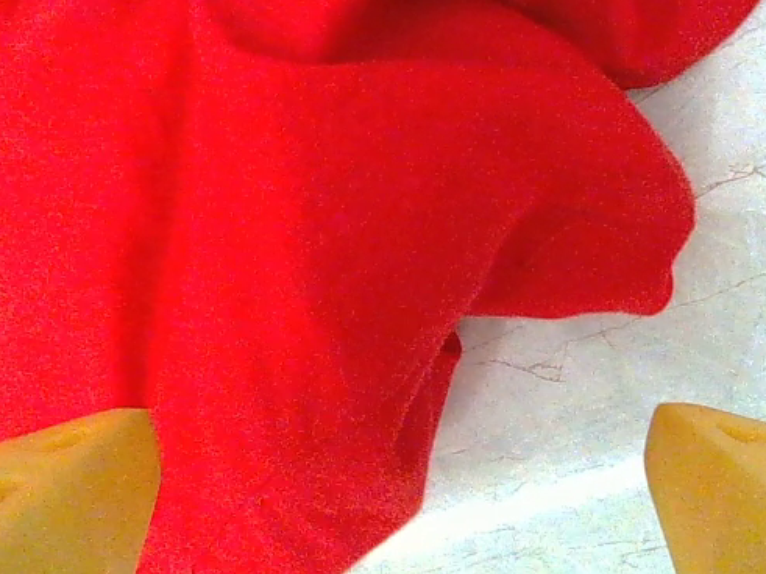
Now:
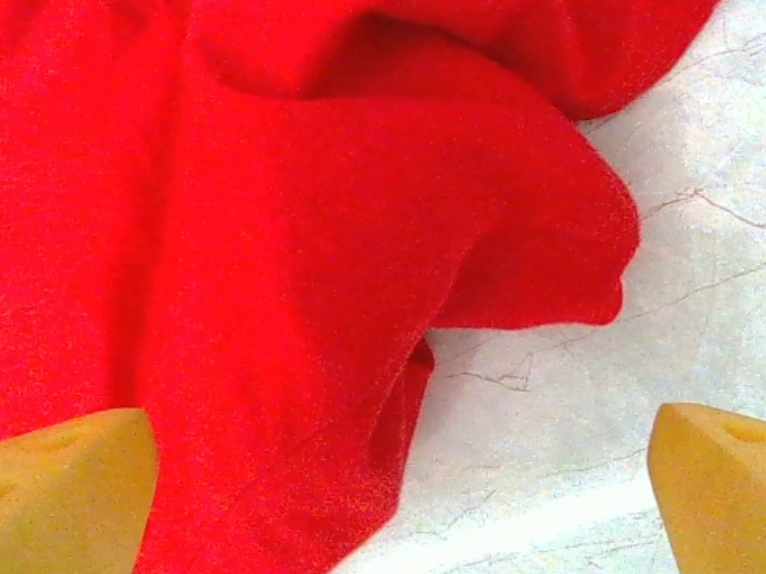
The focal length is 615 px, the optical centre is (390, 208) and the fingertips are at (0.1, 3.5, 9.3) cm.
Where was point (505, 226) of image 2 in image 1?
[543, 204]
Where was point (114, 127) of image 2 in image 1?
[122, 94]
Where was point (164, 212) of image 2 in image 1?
[175, 186]
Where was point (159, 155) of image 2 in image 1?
[168, 128]
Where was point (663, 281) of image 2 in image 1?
[715, 267]
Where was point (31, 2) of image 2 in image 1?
out of view
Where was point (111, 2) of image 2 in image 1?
out of view
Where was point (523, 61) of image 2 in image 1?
[568, 21]
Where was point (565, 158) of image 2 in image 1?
[611, 130]
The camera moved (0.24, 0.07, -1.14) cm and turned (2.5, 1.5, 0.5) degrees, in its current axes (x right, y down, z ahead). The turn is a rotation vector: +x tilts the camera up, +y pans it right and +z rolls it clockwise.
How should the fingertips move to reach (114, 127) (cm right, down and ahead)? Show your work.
In image 1: (122, 94)
Lens distortion: small
With the camera's turn undone = (122, 94) rotated by (-2.5, -1.5, -0.5) degrees = (104, 123)
Parallax in x = 104 - 114 = -10 px
Pixels from centre = 104 - 390 = -286 px
Depth = (focal length * move right - pixels from centre * move ahead) / parallax = (615 * 0.24 - (-286) * (-1.14)) / (-10) = (147.6 - 326.04) / (-10) = -178.44 / (-10) = 17.8 cm
Right of the camera = (x - centre x) * depth / focal length = (114 - 390) * 17.8 / 615 = -8.0 cm
Down from the camera = (y - centre y) * depth / focal length = (127 - 208) * 17.8 / 615 = -2.3 cm
Offset = (right, down, depth) - fingertips = (-8.0, -2.3, 17.8) - (0.1, 3.5, 9.3) = (-8.1, -5.8, 8.5) cm
If I closed now, would that point be between the fingertips? no
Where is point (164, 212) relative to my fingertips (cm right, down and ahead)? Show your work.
In image 1: (175, 186)
Lens distortion: small
With the camera's turn undone = (175, 186) rotated by (-2.5, -1.5, -0.5) degrees = (157, 215)
Parallax in x = 157 - 164 = -7 px, too small to triangulate
Depth by eye ~ 17.5 cm
Right of the camera = (x - centre x) * depth / focal length = (164 - 390) * 17.5 / 615 = -6.4 cm
Down from the camera = (y - centre y) * depth / focal length = (212 - 208) * 17.5 / 615 = 0.1 cm
Offset = (right, down, depth) - fingertips = (-6.4, 0.1, 17.5) - (0.1, 3.5, 9.3) = (-6.5, -3.4, 8.2) cm
If I closed now, would that point be between the fingertips? no
